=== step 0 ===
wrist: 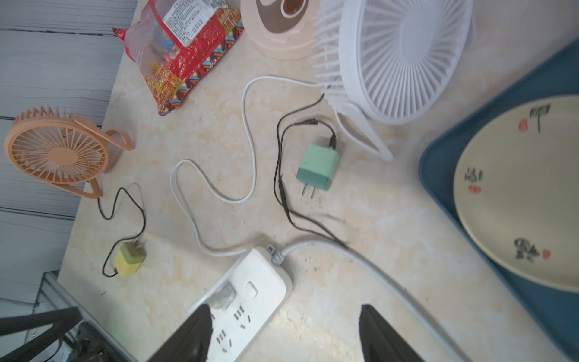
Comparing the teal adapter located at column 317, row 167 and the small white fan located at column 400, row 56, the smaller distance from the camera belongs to the small white fan.
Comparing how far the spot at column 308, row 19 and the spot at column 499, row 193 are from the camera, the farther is the spot at column 308, row 19.
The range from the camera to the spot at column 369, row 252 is 23.2 centimetres.
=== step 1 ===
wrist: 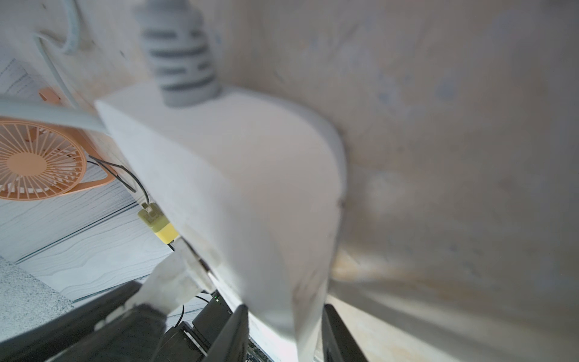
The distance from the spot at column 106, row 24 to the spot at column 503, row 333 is 16.9 centimetres.
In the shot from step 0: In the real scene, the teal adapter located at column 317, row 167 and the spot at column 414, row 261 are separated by 14.0 centimetres, point to point.
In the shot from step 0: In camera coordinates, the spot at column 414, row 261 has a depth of 21.4 centimetres.
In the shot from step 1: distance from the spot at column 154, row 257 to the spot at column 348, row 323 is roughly 66.9 centimetres
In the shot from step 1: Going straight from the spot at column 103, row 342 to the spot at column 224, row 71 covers 8.8 centimetres.
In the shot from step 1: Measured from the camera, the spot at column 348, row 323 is 11.1 centimetres away.
